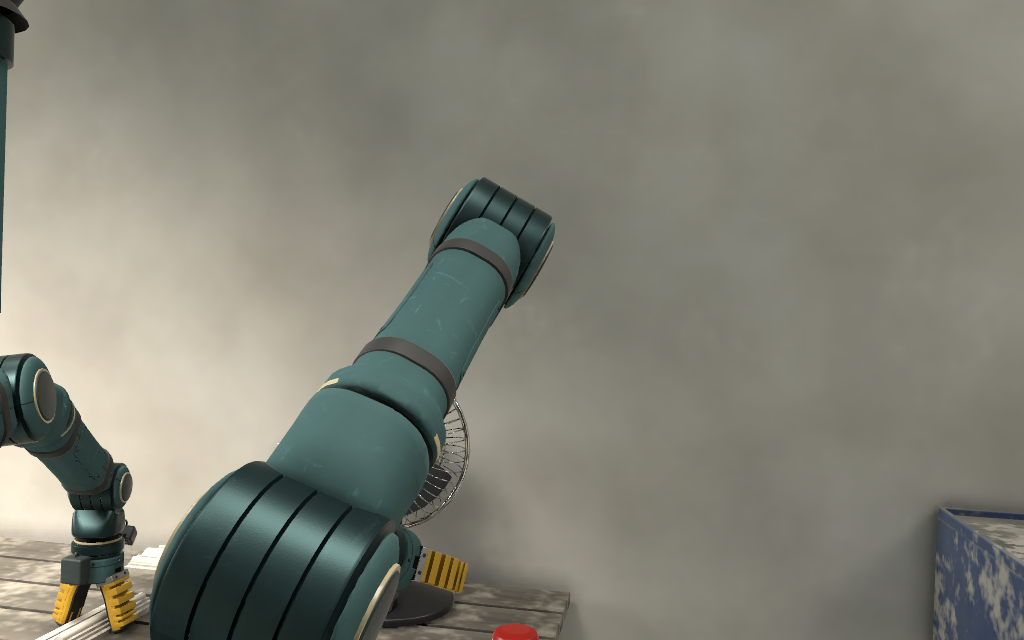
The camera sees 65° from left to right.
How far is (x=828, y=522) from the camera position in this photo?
1351mm

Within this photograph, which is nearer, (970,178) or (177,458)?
(970,178)

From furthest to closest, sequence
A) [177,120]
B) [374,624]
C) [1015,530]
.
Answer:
[177,120] → [1015,530] → [374,624]

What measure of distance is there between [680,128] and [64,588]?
120.0 cm

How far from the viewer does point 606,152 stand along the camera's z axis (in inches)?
55.76

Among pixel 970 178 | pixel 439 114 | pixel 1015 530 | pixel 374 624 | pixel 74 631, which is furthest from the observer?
pixel 439 114

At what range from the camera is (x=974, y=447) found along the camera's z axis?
1310mm

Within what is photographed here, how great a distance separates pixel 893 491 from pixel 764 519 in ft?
0.692

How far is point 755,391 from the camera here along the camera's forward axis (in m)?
1.372

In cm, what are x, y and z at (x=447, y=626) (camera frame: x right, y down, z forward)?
(-9.8, 46.8, 123.9)

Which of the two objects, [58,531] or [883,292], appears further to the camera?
[58,531]

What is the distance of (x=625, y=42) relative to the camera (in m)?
1.410

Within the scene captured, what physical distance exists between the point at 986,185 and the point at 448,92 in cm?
91.4

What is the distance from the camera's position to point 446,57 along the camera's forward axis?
146.8cm

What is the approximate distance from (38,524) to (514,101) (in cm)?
125.5

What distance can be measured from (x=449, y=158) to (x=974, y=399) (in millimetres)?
970

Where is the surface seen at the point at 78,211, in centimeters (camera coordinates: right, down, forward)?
(-85.7, -21.5, 160.5)

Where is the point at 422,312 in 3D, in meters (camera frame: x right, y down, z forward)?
(-0.064, -0.005, 0.580)

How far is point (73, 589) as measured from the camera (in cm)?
117.3

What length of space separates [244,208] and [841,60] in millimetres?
1094

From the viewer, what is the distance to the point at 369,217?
1495mm

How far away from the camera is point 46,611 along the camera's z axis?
1.245 metres
